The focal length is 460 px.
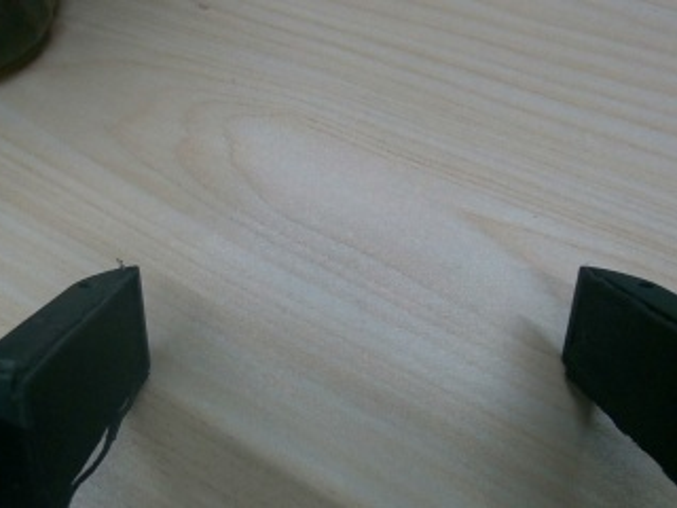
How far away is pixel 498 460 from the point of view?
0.303 feet

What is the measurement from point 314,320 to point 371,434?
27 mm

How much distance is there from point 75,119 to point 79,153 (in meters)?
0.013

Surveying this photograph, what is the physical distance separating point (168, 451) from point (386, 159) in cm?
8.8

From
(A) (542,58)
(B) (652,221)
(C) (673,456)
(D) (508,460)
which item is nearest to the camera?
(C) (673,456)

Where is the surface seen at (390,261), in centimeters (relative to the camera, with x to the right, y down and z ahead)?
(1.2, 0.2, 11.2)

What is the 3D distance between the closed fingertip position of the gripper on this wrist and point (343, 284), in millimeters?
5

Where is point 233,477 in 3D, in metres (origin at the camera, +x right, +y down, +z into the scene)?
(-0.021, 0.044, 0.089)

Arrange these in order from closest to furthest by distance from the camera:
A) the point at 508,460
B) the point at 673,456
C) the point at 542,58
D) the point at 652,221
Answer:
1. the point at 673,456
2. the point at 508,460
3. the point at 652,221
4. the point at 542,58

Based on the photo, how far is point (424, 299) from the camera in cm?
10.8

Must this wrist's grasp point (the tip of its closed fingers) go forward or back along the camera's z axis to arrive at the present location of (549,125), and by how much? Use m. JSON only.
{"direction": "forward", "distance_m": 0.020}

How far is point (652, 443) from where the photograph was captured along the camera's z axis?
0.072 metres

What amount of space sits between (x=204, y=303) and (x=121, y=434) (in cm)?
3.2

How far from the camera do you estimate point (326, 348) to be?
0.333 ft

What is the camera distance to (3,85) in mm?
134

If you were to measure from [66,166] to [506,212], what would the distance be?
4.63 inches

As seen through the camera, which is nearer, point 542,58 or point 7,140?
point 7,140

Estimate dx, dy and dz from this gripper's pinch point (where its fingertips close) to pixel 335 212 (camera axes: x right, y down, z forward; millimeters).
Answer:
(-4, -17, 5)

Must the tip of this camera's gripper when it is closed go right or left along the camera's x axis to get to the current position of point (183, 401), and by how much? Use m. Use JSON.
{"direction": "left", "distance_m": 0.036}

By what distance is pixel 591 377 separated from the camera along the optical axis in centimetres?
8.2

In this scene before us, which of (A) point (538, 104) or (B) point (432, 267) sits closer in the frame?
(B) point (432, 267)

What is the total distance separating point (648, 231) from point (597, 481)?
63 millimetres

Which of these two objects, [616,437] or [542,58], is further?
[542,58]

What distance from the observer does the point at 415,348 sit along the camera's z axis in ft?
0.336

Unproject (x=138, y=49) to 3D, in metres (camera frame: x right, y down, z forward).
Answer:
(-0.064, -0.065, 0.143)

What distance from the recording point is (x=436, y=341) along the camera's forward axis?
103 millimetres

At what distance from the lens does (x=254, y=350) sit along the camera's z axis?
0.330ft
